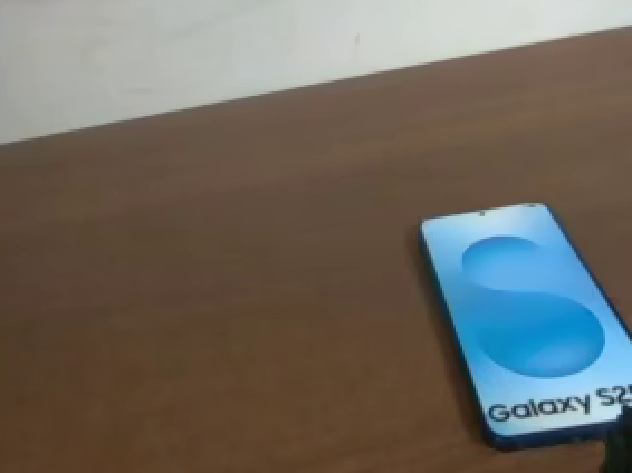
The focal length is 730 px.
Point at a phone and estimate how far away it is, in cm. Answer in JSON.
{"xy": [557, 367], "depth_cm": 31.0}
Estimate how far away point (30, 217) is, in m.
0.505
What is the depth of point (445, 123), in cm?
53.5
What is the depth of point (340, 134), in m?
0.545
